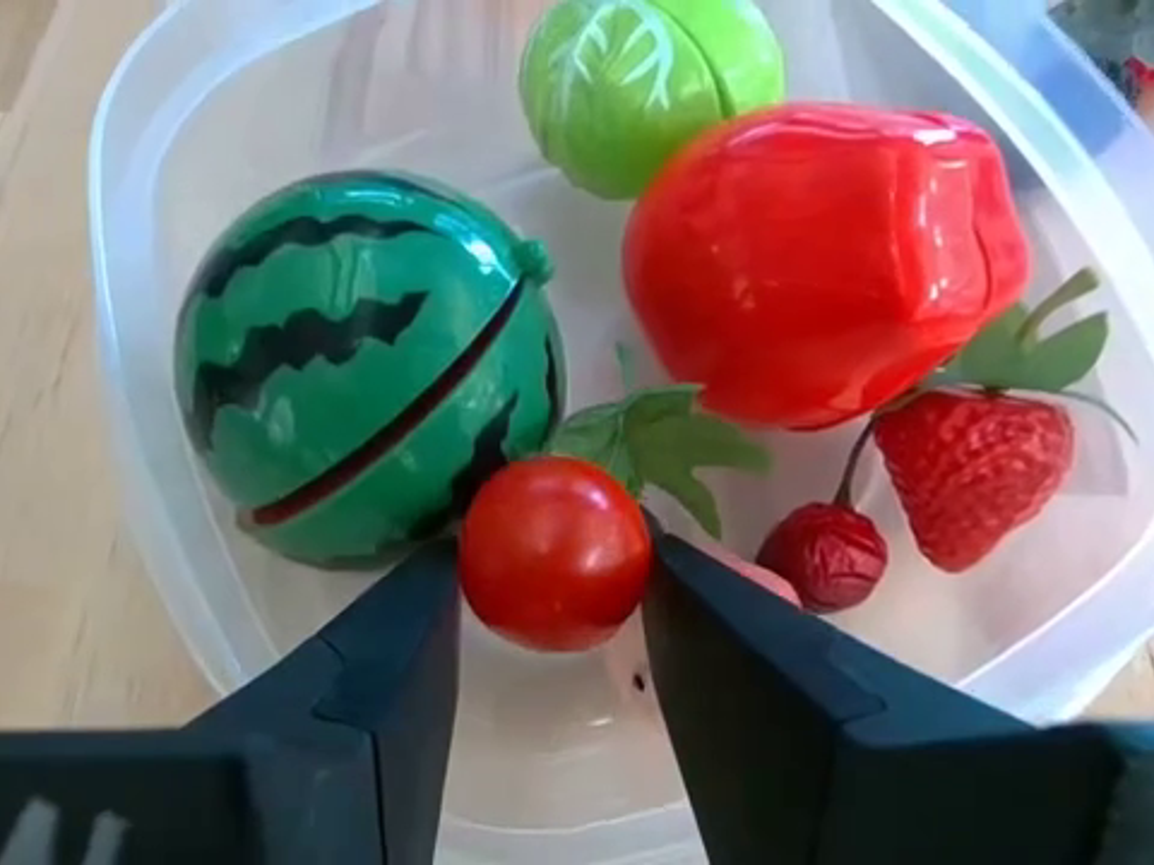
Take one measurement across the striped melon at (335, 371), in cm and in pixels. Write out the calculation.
Physical size ≈ 5.8 cm
Edge pixels: (176, 390), (558, 345)
Size in pixels = √((558 − 176)² + (390 − 345)²) = 385 px
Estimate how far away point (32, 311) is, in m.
0.174
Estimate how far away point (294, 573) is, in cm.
15.0
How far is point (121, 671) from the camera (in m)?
0.143
